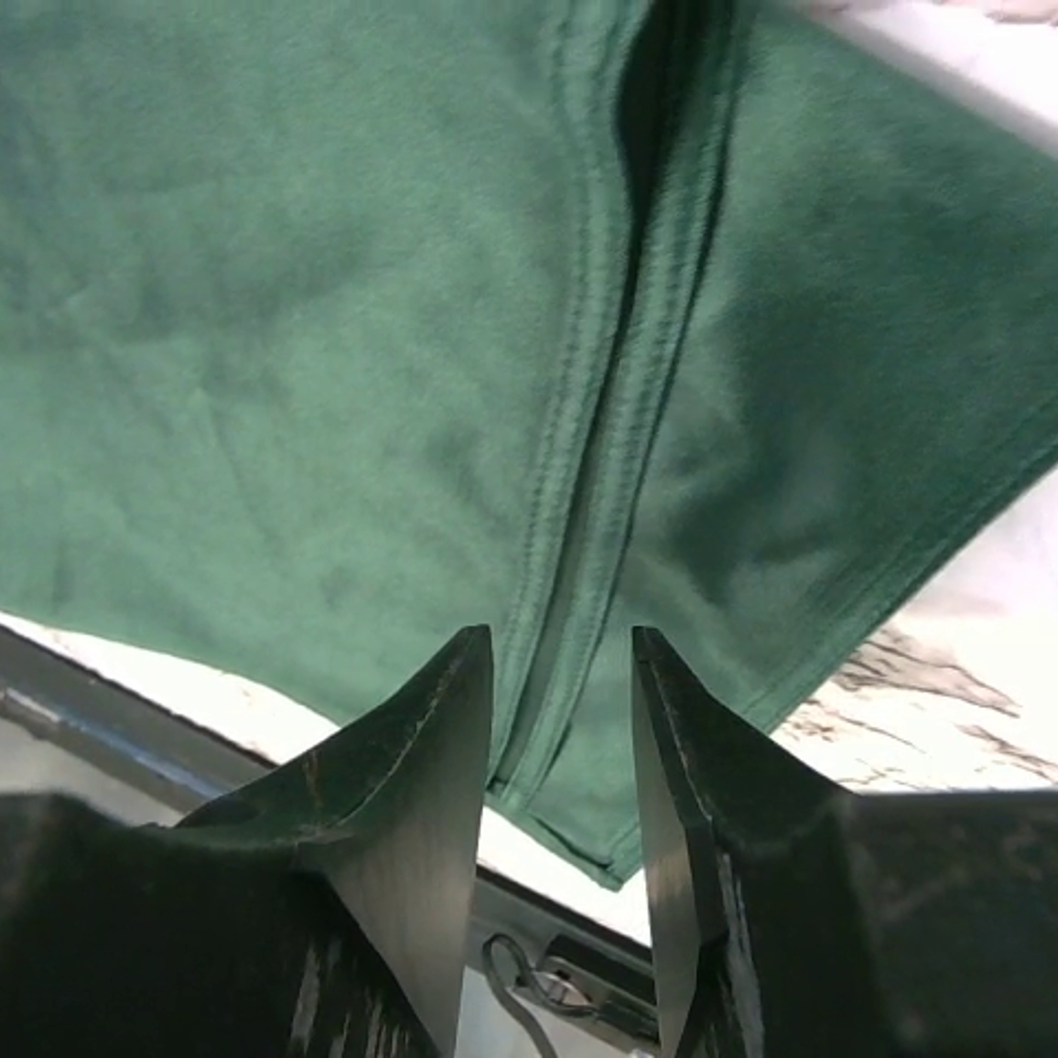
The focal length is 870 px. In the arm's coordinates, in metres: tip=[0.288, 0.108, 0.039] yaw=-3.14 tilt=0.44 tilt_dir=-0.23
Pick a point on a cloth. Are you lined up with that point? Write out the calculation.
Cloth: pixel (327, 336)
Going straight down, the gripper lands at: (619, 547)
Error right in the picture ≈ -0.057 m
Error up in the picture ≈ 0.034 m
Picture right, in the arm's axes = (cos(yaw), sin(yaw)) = (cos(-3.14), sin(-3.14)) = (-1.000, -0.002)
Picture up, in the arm's axes = (-sin(yaw), cos(yaw)) = (0.002, -1.000)
Move = error right · picture right + error up · picture up = -0.057 · (-1.000, -0.002) + 0.034 · (0.002, -1.000) = (0.057, -0.034) m
Goal = tip + move = (0.288, 0.108) + (0.057, -0.034) = (0.345, 0.074) m
Length of the move = √(0.057² + (-0.034)²) = 0.066 m
Lined up (within 0.02 m)? 0.066 ≥ 0.02, so no
